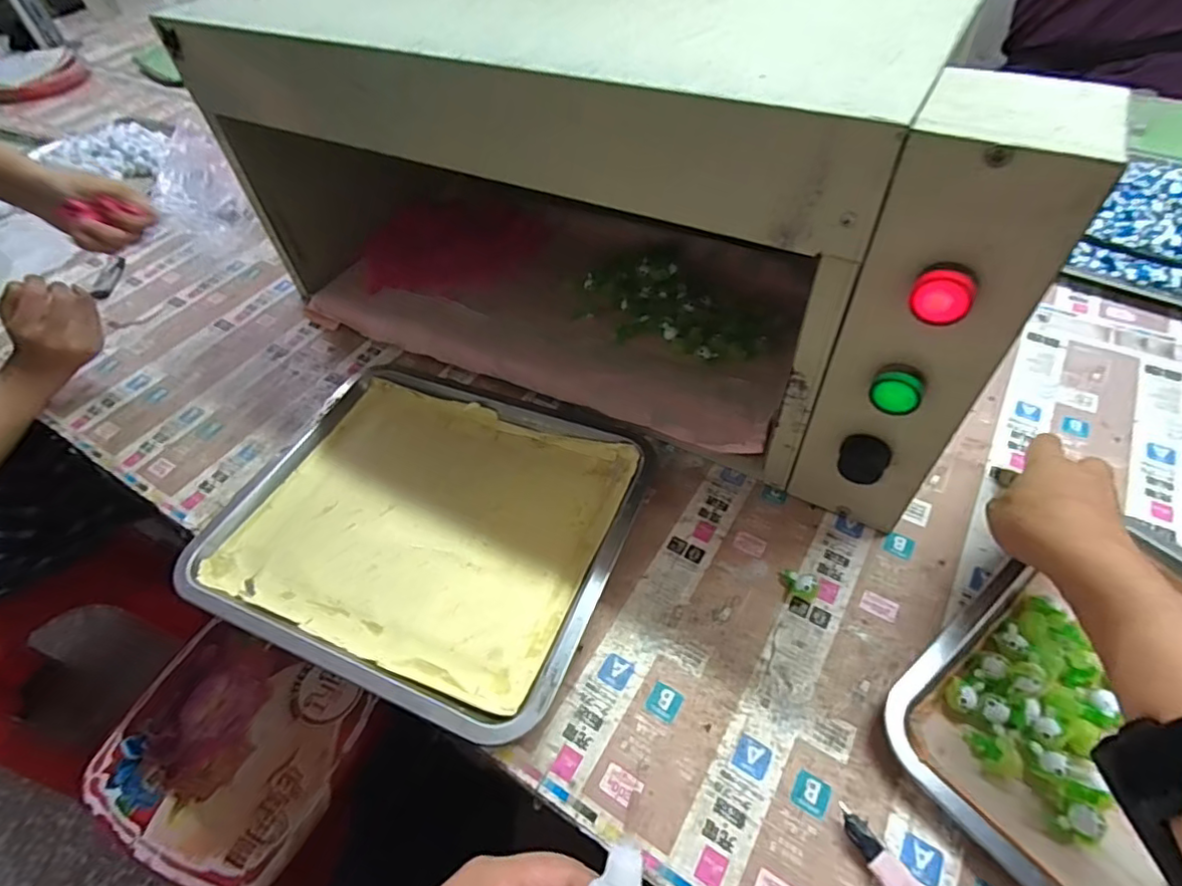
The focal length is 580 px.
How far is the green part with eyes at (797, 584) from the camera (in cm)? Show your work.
Edges: (779, 578), (819, 588)
Actual span ≈ 2.9 cm
Span in pixels = sqrt((819 - 779)^2 + (588 - 578)^2) = 41 px
Depth = focal length * actual span / span in pixels = 580 * 2.9 / 41 = 41.0 cm
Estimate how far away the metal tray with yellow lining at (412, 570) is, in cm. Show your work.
Edges: (195, 537), (548, 709)
Actual span ≈ 31.6 cm
Span in pixels = sqrt((548 - 195)^2 + (709 - 537)^2) = 393 px
Depth = focal length * actual span / span in pixels = 580 * 31.6 / 393 = 46.6 cm
